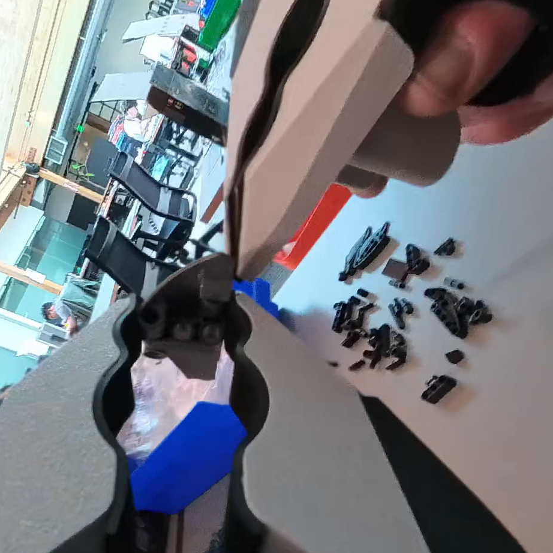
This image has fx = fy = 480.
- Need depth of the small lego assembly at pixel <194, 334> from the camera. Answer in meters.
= 0.126
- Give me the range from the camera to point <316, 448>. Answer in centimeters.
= 8.1
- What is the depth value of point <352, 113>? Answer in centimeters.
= 12.6
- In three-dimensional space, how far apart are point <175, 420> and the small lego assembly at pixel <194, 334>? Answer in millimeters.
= 442
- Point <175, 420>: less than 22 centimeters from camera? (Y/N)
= N
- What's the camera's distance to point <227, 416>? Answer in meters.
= 0.455
